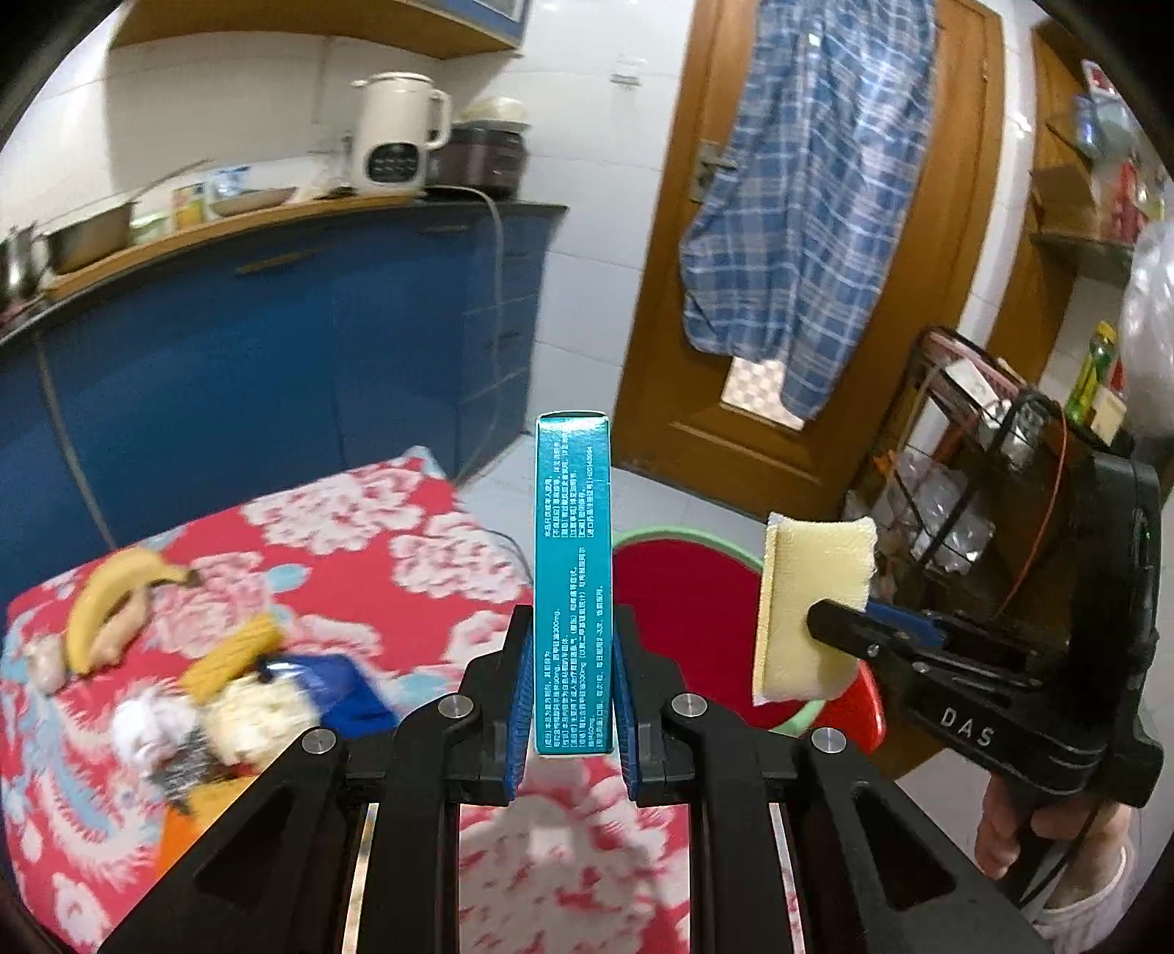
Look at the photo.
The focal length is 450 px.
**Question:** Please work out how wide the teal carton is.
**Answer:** 0.02 m

